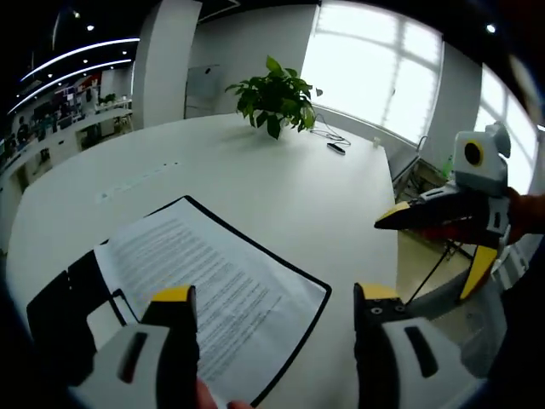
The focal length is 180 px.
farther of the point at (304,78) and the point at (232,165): the point at (304,78)
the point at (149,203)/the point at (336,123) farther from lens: the point at (336,123)
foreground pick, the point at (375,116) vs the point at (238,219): the point at (238,219)
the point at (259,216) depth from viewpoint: 33.3 cm
